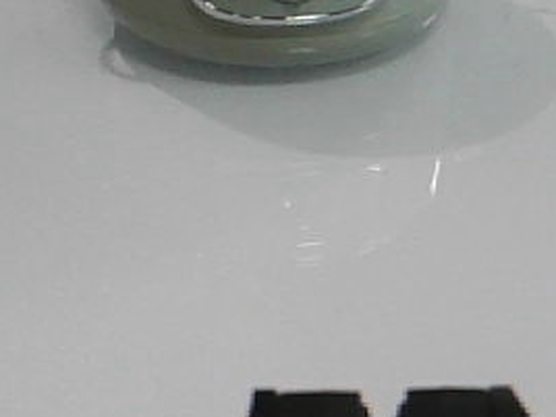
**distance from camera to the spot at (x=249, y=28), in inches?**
23.1 in

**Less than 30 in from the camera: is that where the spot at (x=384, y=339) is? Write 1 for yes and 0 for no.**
1

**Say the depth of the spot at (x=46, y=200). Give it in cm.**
53.8 cm

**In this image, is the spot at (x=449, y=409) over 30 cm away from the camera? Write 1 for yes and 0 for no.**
0

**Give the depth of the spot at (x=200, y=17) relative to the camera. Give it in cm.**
59.4 cm

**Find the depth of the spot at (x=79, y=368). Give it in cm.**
43.8 cm

